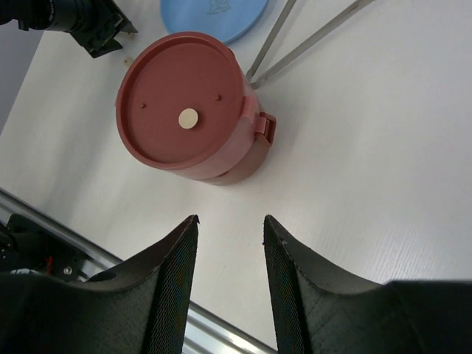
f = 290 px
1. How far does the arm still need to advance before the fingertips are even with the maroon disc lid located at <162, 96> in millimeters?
The forward distance from the fingertips along the tool axis to the maroon disc lid located at <162, 96> is 186 mm.
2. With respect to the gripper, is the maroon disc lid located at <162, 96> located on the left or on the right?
To reach the maroon disc lid located at <162, 96>, the hand has to go left.
